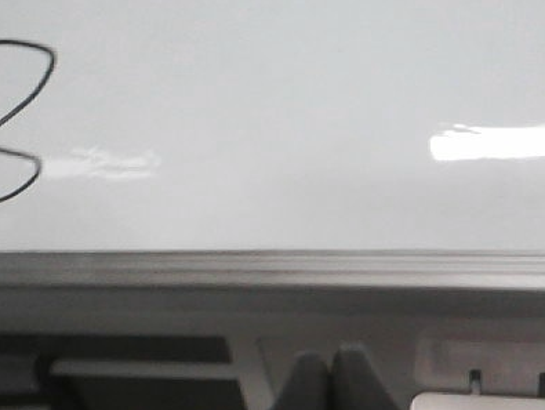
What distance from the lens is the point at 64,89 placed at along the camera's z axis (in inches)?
14.38

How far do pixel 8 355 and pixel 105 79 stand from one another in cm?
23.1

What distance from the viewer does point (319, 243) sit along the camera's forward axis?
0.33 metres

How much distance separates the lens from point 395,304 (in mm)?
323

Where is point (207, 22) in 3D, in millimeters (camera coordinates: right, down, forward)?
(-31, -89, 337)

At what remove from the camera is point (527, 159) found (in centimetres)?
29.4

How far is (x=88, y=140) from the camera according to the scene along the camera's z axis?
1.190 feet

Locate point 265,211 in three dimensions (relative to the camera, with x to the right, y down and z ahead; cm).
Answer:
(-0.3, 0.3, 33.5)

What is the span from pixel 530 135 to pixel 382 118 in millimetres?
67

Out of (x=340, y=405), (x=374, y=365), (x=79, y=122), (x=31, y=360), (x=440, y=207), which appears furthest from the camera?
(x=31, y=360)

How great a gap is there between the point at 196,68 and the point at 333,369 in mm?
257

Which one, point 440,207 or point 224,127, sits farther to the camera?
point 224,127

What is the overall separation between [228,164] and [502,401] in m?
0.22

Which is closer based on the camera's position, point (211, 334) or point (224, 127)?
point (224, 127)

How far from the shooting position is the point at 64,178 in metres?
0.37

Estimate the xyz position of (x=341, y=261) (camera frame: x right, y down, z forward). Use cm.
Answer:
(3.3, 2.7, 32.1)

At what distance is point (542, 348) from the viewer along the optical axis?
1.216 feet

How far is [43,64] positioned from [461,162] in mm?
222

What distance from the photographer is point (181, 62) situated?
34.3 cm

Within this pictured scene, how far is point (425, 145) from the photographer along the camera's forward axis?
308mm

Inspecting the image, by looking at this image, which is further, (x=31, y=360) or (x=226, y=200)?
(x=31, y=360)

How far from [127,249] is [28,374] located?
0.607 ft

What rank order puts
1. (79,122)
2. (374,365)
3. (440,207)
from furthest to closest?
1. (374,365)
2. (79,122)
3. (440,207)
